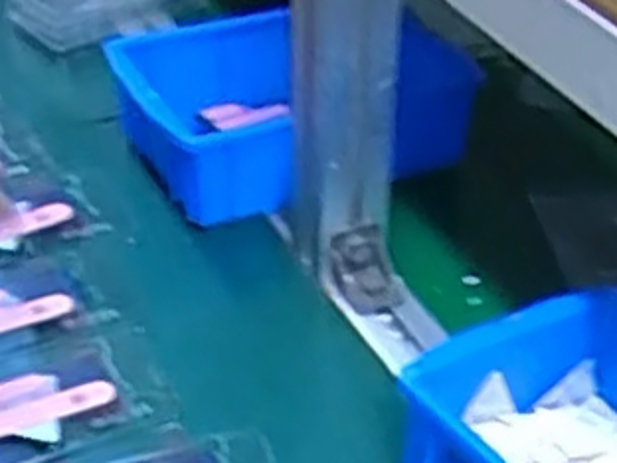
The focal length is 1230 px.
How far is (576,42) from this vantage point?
516mm

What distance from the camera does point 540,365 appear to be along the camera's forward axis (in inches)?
22.15

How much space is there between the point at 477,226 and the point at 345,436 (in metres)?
0.20

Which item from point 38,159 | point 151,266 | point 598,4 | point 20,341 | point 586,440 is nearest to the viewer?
point 598,4

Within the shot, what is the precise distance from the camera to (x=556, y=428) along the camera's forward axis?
0.56 metres

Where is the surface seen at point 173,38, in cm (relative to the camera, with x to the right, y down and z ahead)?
(-8.4, -11.9, 78.2)

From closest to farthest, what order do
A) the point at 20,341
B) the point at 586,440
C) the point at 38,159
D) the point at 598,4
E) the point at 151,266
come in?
the point at 598,4
the point at 586,440
the point at 20,341
the point at 151,266
the point at 38,159

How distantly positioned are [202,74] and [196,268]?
0.507 ft

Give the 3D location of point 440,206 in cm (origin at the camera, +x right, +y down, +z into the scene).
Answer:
(8.0, -1.5, 74.5)

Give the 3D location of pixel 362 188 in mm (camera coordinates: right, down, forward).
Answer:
(29, -22, 649)

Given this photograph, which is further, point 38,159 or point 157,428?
point 38,159

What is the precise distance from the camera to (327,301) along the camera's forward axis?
2.210 ft

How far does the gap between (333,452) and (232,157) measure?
7.45 inches

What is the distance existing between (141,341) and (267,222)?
12.4 cm

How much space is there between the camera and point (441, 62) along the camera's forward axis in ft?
2.37

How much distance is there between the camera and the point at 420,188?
74.9cm

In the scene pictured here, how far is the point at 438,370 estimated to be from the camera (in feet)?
1.72

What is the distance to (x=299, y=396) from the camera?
611 mm

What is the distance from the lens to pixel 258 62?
797 mm

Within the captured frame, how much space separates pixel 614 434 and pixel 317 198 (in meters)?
0.20

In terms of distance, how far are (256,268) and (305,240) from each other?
0.04 m

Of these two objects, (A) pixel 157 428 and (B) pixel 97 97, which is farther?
(B) pixel 97 97
